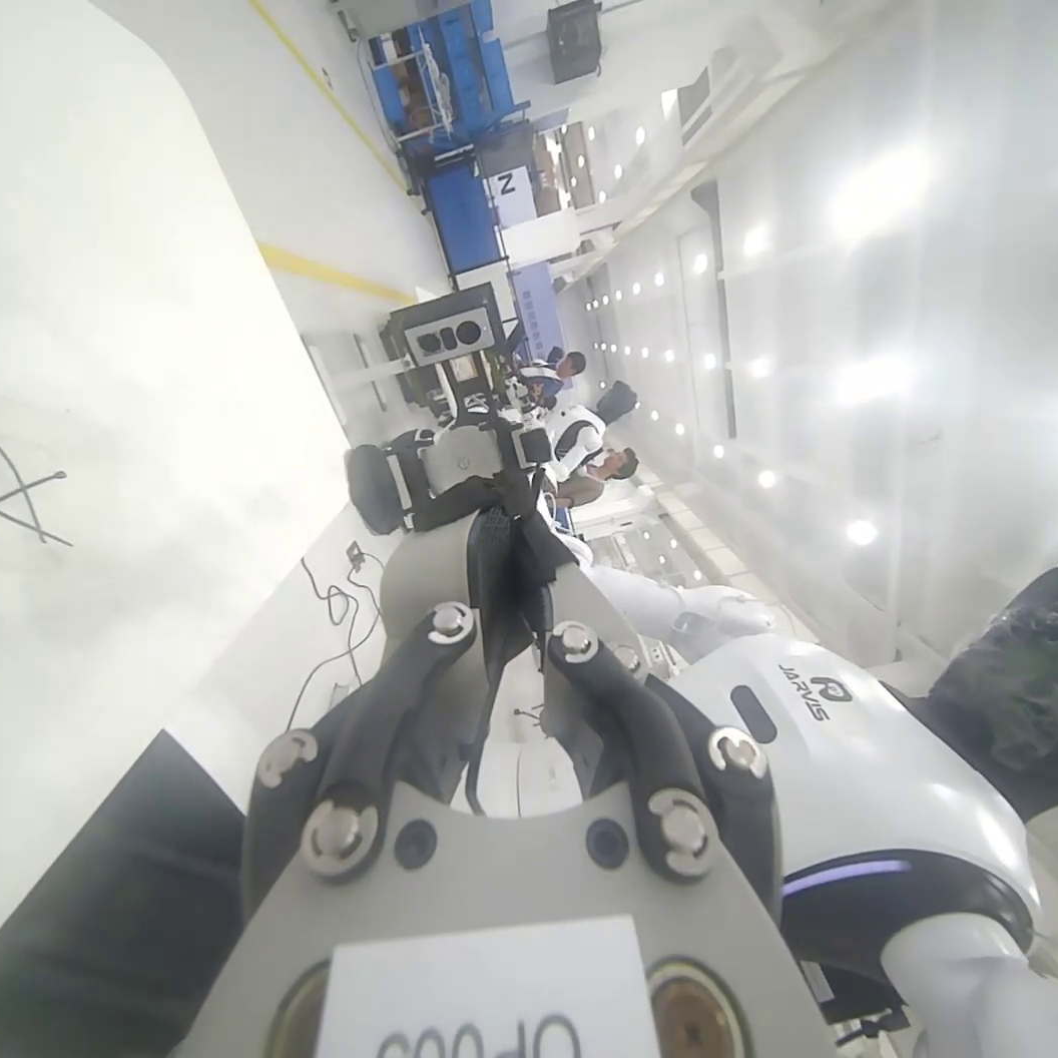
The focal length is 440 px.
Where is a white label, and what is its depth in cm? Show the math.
Position in the image: (489, 1001)
Opposite edges: (326, 986), (645, 986)
Apparent span = 645 - 326 = 319 px
Actual span: about 3.4 cm
Depth = focal length * actual span / apparent span = 440 * 3.4 / 319 = 4.7 cm
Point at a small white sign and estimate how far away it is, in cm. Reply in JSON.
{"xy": [506, 185], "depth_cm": 549.3}
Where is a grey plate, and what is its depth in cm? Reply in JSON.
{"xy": [510, 851], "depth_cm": 5.8}
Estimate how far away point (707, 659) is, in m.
0.560
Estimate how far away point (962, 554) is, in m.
3.352
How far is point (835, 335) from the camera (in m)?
3.983
